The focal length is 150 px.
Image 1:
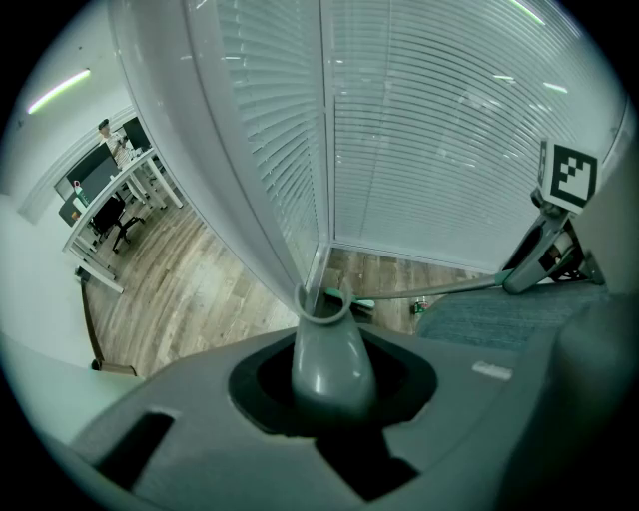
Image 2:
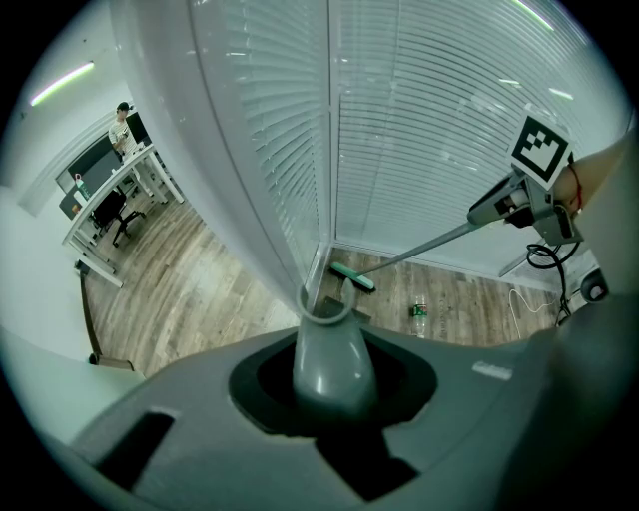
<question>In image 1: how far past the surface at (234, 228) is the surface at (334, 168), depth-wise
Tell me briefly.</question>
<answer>0.378 m.</answer>
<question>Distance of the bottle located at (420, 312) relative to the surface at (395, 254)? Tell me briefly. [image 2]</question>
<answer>Around 0.352 m.</answer>
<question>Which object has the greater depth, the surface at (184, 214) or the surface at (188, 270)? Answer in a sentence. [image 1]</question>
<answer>The surface at (184, 214) is farther.</answer>
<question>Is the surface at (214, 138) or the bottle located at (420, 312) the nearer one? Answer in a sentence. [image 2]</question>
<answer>The closer one is the surface at (214, 138).</answer>
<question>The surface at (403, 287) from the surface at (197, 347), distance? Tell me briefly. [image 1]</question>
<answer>Around 1.179 m.</answer>
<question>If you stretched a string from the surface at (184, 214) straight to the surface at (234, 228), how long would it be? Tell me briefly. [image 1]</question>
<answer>Roughly 1.906 m.</answer>
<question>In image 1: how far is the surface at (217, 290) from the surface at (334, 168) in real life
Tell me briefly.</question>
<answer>About 0.922 m apart.</answer>
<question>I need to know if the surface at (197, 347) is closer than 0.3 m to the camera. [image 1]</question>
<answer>no</answer>
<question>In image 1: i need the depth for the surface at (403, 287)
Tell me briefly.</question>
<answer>Estimated at 0.749 m.</answer>
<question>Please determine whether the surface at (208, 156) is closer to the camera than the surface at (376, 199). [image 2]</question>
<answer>yes</answer>
